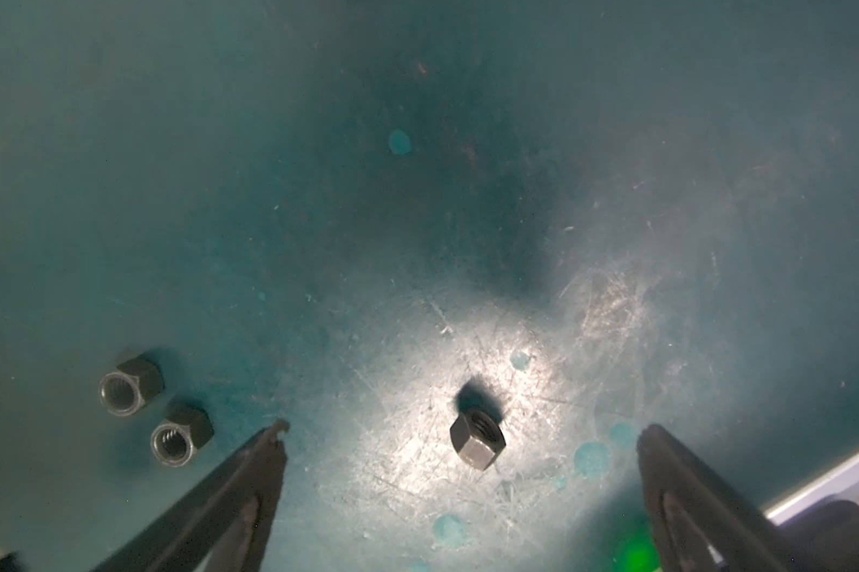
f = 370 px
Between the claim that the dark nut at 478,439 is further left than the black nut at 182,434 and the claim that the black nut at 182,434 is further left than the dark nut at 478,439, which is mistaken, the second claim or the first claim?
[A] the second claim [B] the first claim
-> B
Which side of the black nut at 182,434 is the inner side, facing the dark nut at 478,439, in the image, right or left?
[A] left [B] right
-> B
